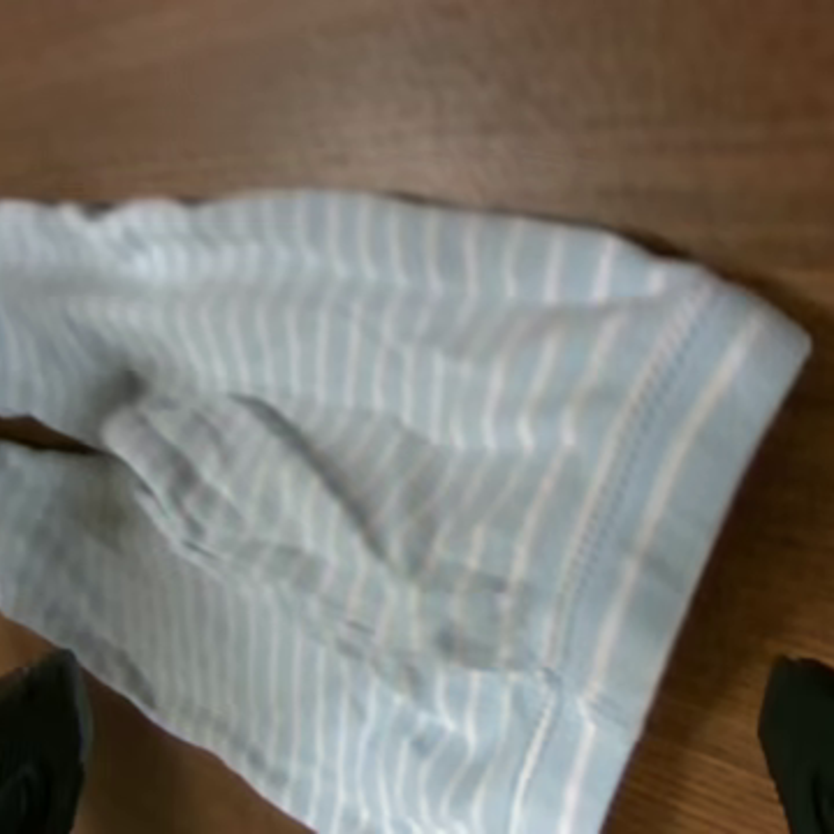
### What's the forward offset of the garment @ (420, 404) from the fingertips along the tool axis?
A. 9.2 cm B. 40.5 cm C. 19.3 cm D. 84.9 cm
A.

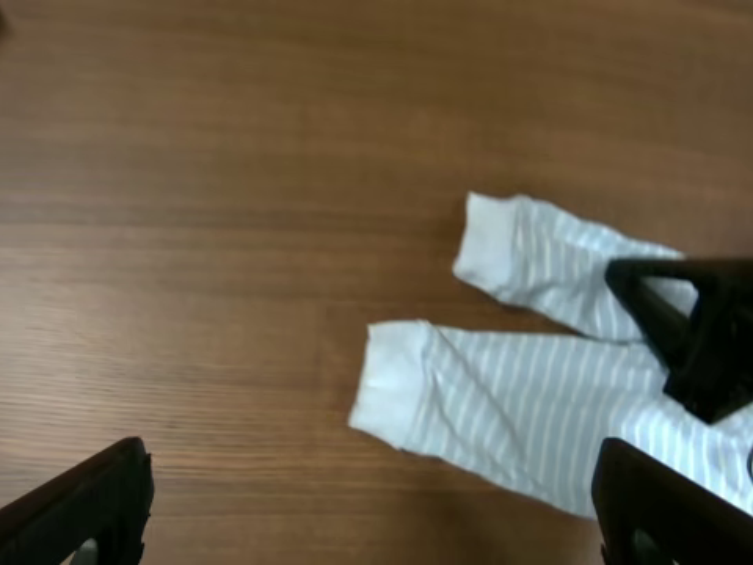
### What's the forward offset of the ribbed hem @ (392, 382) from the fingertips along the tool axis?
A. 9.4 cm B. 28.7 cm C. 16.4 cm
C.

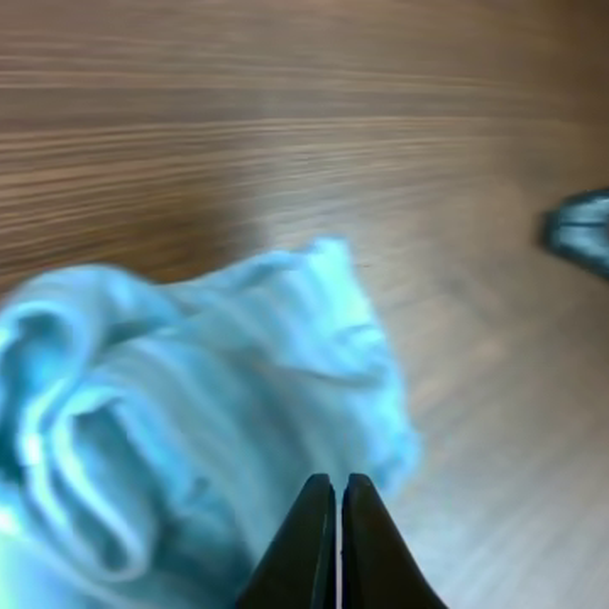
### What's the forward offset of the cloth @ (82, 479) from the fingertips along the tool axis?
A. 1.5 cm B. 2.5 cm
B.

